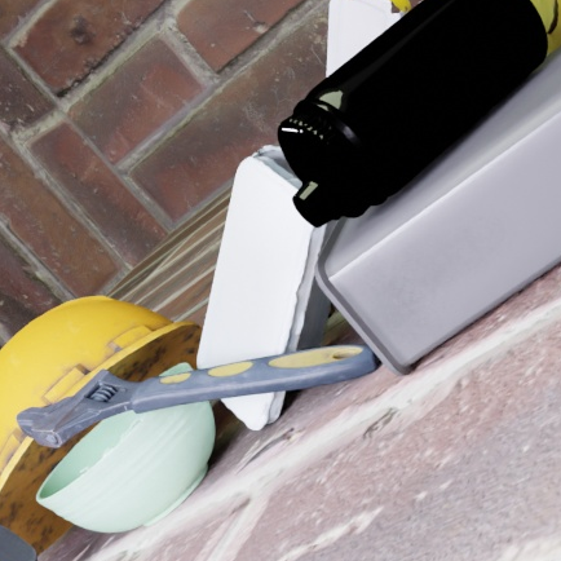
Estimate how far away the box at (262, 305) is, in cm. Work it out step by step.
Endpoints: (296, 176), (246, 426)
Physical size ≈ 20.1 cm
Apparent size = √((296 - 246)² + (426 - 176)²) = 255 px
Focal length ≈ 1190 px
Depth = focal length · physical size / apparent size = 1190 · 20.1 / 255 = 93.8 cm
